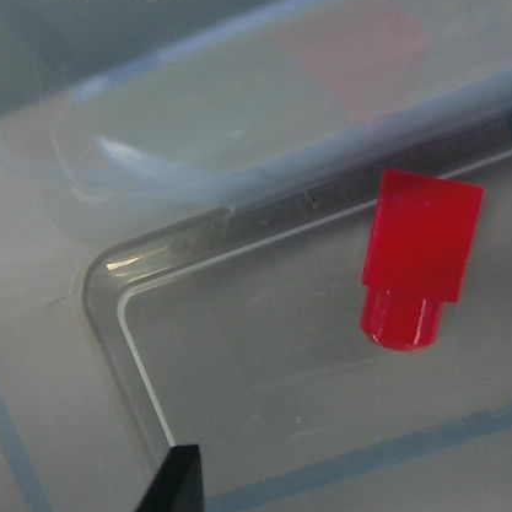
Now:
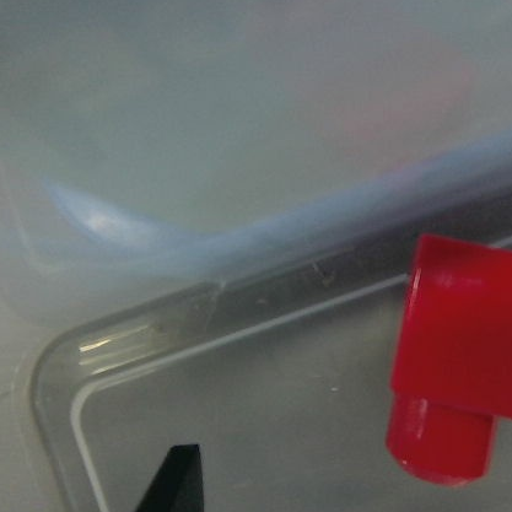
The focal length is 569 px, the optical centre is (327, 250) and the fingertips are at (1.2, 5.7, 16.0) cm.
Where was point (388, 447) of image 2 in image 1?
[361, 326]
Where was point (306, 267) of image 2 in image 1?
[299, 194]
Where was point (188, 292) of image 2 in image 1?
[205, 216]
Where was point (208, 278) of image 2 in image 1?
[221, 204]
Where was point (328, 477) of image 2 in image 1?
[317, 353]
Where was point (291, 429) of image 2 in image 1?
[289, 319]
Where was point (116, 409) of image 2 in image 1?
[152, 307]
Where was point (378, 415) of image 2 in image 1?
[356, 307]
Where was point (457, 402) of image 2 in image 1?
[411, 291]
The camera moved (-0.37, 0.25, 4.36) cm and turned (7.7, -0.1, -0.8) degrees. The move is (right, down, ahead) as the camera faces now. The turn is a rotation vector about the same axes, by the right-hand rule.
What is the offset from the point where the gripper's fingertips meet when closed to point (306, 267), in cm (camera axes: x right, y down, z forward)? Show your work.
Match in image 1: (299, 194)
Lens distortion: small
Corrected for the turn = (299, 194) rotated by (-7.7, 0.1, 0.8) degrees = (300, 270)
Shift in x = 300 - 306 = -6 px, too small to triangulate
Estimated depth ~ 16.9 cm
Right of the camera = (x - centre x) * depth / focal length = (306 - 327) * 16.9 / 569 = -0.6 cm
Down from the camera = (y - centre y) * depth / focal length = (267 - 250) * 16.9 / 569 = 0.5 cm
Offset = (right, down, depth) - fingertips = (-0.6, 0.5, 16.9) - (1.2, 5.7, 16.0) = (-1.8, -5.2, 0.9) cm
Between the fingers? no
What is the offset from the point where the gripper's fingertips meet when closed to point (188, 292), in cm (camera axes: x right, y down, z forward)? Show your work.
Match in image 1: (205, 216)
Lens distortion: small
Corrected for the turn = (205, 216) rotated by (-7.7, 0.1, 0.8) degrees = (206, 291)
Shift in x = 206 - 188 = 18 px
Pixels from centre = 206 - 327 = -121 px
Depth = (focal length * move right - pixels from centre * move ahead) / shift = (569 * (-0.37) - (-121) * 4.36) / 18 = (-210.53 - (-527.56)) / 18 = 317.03 / 18 = 17.6 cm
Right of the camera = (x - centre x) * depth / focal length = (188 - 327) * 17.6 / 569 = -4.3 cm
Down from the camera = (y - centre y) * depth / focal length = (292 - 250) * 17.6 / 569 = 1.3 cm
Offset = (right, down, depth) - fingertips = (-4.3, 1.3, 17.6) - (1.2, 5.7, 16.0) = (-5.5, -4.4, 1.6) cm
Between the fingers? no
